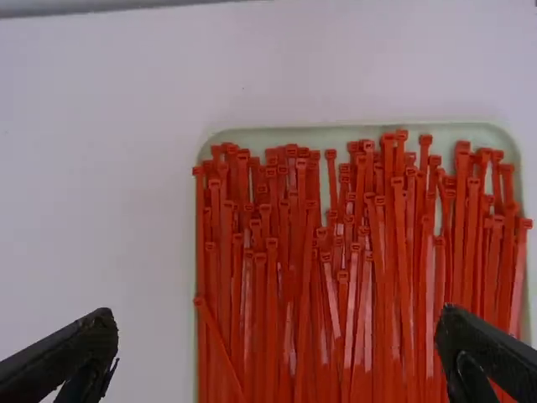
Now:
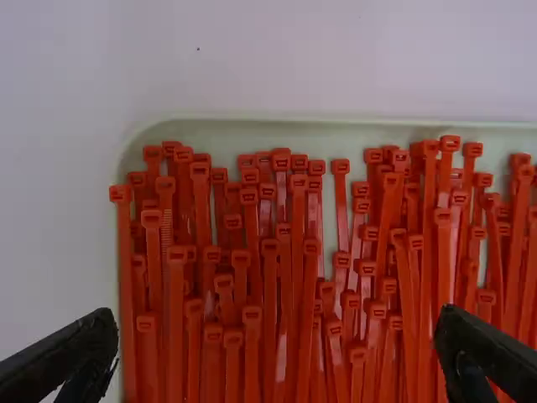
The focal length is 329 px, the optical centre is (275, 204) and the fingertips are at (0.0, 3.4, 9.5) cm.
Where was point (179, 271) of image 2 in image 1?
[229, 215]
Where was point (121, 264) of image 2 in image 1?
[197, 212]
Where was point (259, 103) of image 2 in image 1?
[279, 117]
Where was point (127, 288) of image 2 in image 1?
[201, 226]
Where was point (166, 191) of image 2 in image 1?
[223, 171]
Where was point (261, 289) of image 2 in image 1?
[279, 230]
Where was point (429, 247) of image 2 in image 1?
[390, 204]
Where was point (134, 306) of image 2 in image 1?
[204, 236]
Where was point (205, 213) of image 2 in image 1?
[245, 183]
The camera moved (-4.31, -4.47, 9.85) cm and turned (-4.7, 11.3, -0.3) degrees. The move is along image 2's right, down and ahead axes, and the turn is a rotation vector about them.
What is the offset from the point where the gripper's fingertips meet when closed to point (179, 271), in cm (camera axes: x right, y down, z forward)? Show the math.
Same point in image 1: (229, 215)
Lens distortion: small
Without the rotation = (229, 215) rotated by (4.7, -11.3, 0.3) degrees = (160, 187)
Disparity in y = 187 - 271 = -84 px
Pixels from centre = 187 - 204 = -17 px
Depth = (focal length × move down - pixels from centre × move ahead) / disparity = (329 × (-4.47) - (-17) × 9.85) / (-84) = (-1470.63 - (-167.45)) / (-84) = -1303.18 / (-84) = 15.5 cm
Right of the camera = (x - centre x) × depth / focal length = (179 - 275) × 15.5 / 329 = -4.5 cm
Down from the camera = (y - centre y) × depth / focal length = (271 - 204) × 15.5 / 329 = 3.2 cm
Offset = (right, down, depth) - fingertips = (-4.5, 3.2, 15.5) - (0.0, 3.4, 9.5) = (-4.5, -0.2, 6.0) cm
Between the fingers? no
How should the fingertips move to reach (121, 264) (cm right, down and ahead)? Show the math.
Same point in image 1: (197, 212)
Lens distortion: small
Without the rotation = (197, 212) rotated by (4.7, -11.3, 0.3) degrees = (124, 184)
Disparity in y = 184 - 264 = -80 px
Pixels from centre = 184 - 204 = -20 px
Depth = (focal length × move down - pixels from centre × move ahead) / disparity = (329 × (-4.47) - (-20) × 9.85) / (-80) = (-1470.63 - (-197)) / (-80) = -1273.63 / (-80) = 15.9 cm
Right of the camera = (x - centre x) × depth / focal length = (121 - 275) × 15.9 / 329 = -7.4 cm
Down from the camera = (y - centre y) × depth / focal length = (264 - 204) × 15.9 / 329 = 2.9 cm
Offset = (right, down, depth) - fingertips = (-7.4, 2.9, 15.9) - (0.0, 3.4, 9.5) = (-7.4, -0.5, 6.4) cm
Between the fingers? no
